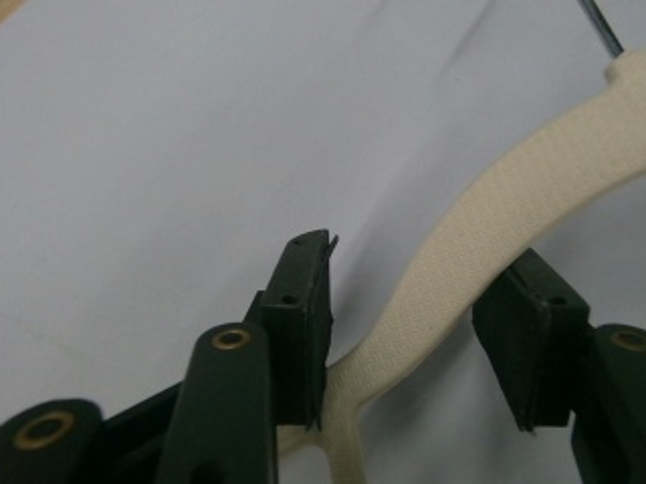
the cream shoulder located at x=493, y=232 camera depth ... 6.7cm
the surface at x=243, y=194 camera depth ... 13.9cm
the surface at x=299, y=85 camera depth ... 15.1cm
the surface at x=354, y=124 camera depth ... 14.1cm
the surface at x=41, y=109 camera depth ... 17.0cm
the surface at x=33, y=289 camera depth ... 14.0cm
